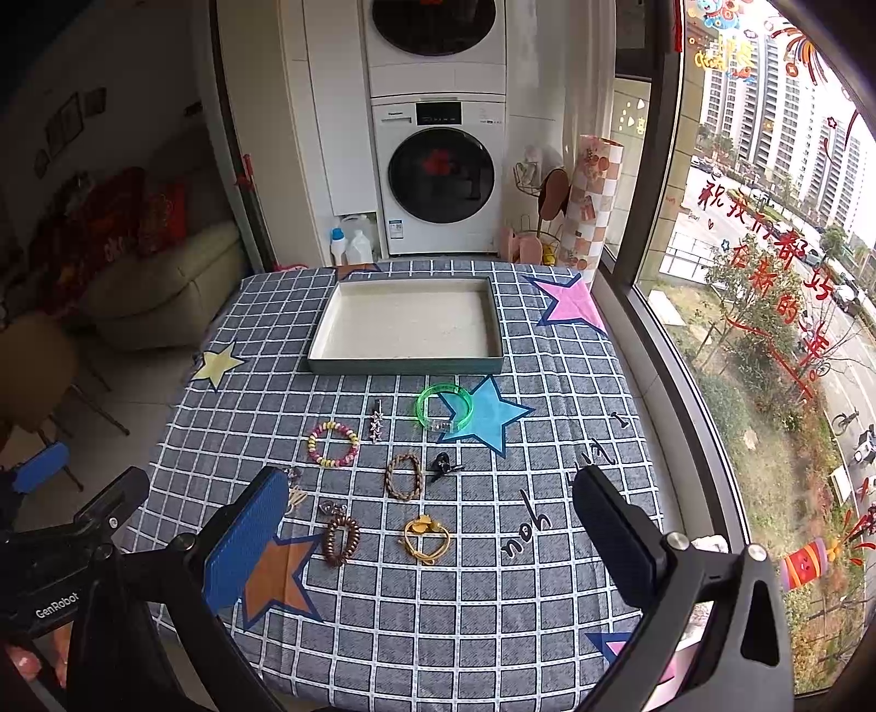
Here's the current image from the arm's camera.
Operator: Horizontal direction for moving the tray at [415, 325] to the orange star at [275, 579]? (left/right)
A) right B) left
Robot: B) left
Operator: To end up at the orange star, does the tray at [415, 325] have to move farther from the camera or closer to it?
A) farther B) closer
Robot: B) closer
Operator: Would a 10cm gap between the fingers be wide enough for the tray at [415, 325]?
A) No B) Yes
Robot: A) No
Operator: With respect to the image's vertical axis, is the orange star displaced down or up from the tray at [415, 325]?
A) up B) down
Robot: B) down
